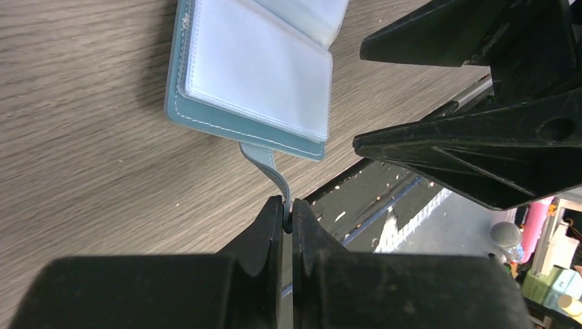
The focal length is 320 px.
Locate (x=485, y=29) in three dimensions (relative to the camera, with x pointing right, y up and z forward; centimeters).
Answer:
(9.9, 6.9, 16.0)

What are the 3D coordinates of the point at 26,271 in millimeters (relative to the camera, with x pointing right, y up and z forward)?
(-115, -47, 136)

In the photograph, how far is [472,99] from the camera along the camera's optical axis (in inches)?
15.88

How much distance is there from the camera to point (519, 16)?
15.2cm

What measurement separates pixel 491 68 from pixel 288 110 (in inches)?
4.80

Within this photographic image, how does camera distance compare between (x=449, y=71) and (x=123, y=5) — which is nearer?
(x=123, y=5)

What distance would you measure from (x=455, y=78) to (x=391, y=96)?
0.428 ft

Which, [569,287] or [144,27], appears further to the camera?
[569,287]

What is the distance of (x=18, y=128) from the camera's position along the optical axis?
0.402ft

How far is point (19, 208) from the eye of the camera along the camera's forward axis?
12.9cm

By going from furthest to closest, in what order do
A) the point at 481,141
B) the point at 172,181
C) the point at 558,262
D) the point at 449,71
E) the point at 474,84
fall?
the point at 558,262 > the point at 474,84 > the point at 449,71 > the point at 172,181 > the point at 481,141

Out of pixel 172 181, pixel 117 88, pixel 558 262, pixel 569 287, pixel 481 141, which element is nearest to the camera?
pixel 481 141

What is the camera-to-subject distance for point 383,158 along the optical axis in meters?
0.16

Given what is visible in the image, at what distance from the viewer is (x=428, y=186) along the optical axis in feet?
1.24

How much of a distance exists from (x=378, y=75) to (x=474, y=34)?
0.10 meters

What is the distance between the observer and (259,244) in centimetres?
9.0

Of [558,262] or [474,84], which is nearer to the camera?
[474,84]

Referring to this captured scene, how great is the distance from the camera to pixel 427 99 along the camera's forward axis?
332 millimetres

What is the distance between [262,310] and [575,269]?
1.48 meters

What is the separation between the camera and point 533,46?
6.04 inches

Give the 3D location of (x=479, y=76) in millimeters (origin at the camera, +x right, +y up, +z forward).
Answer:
(242, 113, 406)

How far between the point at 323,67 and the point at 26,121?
0.490 ft

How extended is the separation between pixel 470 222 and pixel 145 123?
542 mm
